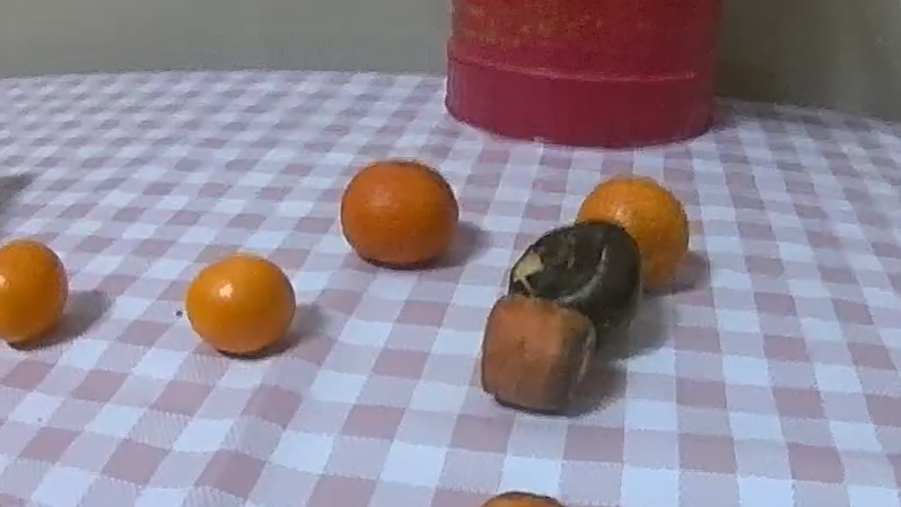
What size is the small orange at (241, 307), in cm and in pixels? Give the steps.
Actual span: about 3.1 cm
Edges: (218, 260), (264, 351)
Span in the image = sqrt((264 - 218)^2 + (351 - 260)^2) = 102 px
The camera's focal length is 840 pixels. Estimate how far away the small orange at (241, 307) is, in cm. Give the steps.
Depth = focal length * actual span / span in the image = 840 * 3.1 / 102 = 25.5 cm
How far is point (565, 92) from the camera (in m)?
0.402
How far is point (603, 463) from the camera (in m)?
0.214
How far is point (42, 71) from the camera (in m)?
0.599
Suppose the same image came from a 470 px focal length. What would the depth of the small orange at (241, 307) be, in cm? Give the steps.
Depth = focal length * actual span / span in the image = 470 * 3.1 / 102 = 14.3 cm
